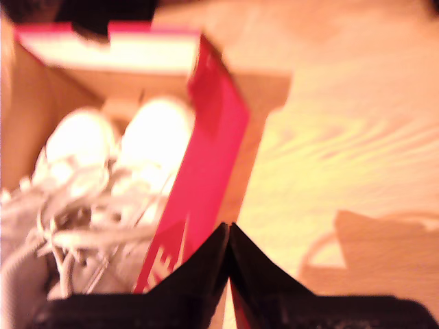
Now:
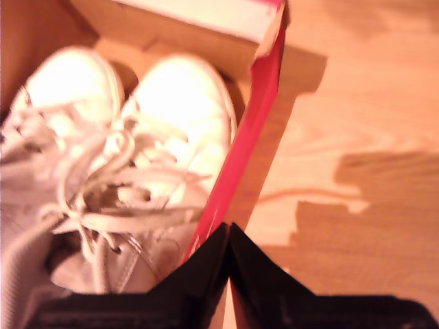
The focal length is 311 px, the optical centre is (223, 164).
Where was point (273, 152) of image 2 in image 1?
[252, 161]
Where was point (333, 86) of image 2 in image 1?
[299, 91]
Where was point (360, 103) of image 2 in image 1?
[326, 99]
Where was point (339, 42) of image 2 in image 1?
[300, 54]
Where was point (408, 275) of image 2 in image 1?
[403, 255]
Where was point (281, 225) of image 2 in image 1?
[266, 226]
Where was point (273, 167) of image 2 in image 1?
[253, 174]
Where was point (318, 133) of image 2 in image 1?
[291, 135]
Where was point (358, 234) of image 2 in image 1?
[342, 221]
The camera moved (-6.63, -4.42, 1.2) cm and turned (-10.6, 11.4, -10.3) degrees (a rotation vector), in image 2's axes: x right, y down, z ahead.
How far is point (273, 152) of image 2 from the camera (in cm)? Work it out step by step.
In image 1: (252, 161)
Lens distortion: small
With the camera's turn undone = (252, 161) rotated by (10.6, -11.4, 10.3) degrees = (195, 103)
Shift in x = 195 − 273 = -78 px
Pixels from centre = 195 − 223 = -28 px
Depth = (focal length × move right − pixels from centre × move ahead) ÷ shift = (311 × (-6.63) − (-28) × 1.2) ÷ (-78) = (-2061.93 − (-33.6)) ÷ (-78) = -2028.33 ÷ (-78) = 26.0 cm
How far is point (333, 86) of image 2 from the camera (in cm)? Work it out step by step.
In image 1: (299, 91)
Lens distortion: small
With the camera's turn undone = (299, 91) rotated by (10.6, -11.4, 10.3) degrees = (256, 41)
Shift in x = 256 − 333 = -77 px
Pixels from centre = 256 − 223 = 33 px
Depth = (focal length × move right − pixels from centre × move ahead) ÷ shift = (311 × (-6.63) − 33 × 1.2) ÷ (-77) = (-2061.93 − 39.6) ÷ (-77) = -2101.53 ÷ (-77) = 27.3 cm
